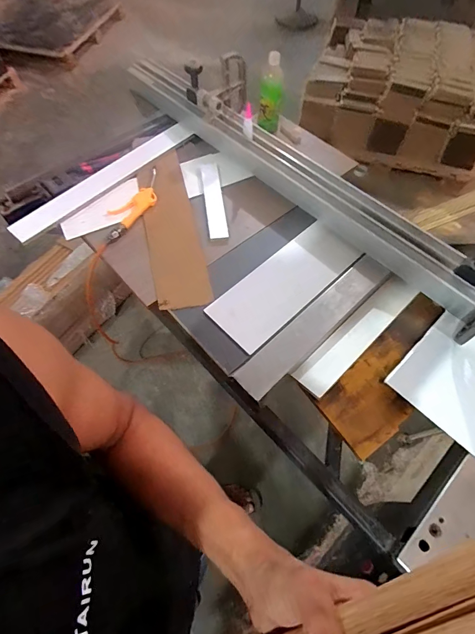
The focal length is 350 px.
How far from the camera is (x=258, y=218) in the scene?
902 millimetres

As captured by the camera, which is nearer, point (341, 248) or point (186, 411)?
point (341, 248)

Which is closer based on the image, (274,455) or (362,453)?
(362,453)

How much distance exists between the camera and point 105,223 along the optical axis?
89.0 cm

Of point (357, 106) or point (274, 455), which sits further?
point (357, 106)

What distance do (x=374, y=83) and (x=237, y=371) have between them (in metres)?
1.96

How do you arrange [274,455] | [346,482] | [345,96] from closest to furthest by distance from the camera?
1. [346,482]
2. [274,455]
3. [345,96]

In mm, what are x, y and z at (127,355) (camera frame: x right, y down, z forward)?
(-505, 176, 1584)

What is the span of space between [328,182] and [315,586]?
82.2 centimetres

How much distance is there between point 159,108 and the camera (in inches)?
40.95

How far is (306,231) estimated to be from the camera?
0.88 metres

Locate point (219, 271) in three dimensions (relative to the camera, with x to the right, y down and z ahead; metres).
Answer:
(-0.043, -0.108, 0.818)

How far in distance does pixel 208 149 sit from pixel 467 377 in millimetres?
875

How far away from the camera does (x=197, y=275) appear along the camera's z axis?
0.81 metres

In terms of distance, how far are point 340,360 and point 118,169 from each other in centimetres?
77.4

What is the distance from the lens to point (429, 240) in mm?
742

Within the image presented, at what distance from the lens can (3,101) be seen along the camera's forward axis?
215.1 centimetres

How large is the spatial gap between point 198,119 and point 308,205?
42.4 centimetres

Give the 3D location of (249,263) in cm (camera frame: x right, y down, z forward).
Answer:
(3.0, -12.8, 82.8)

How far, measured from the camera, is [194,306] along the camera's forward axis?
2.547ft

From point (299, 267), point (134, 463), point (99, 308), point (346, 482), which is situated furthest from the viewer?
point (99, 308)

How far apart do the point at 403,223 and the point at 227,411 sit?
100.1 cm

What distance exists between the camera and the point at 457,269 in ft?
2.32
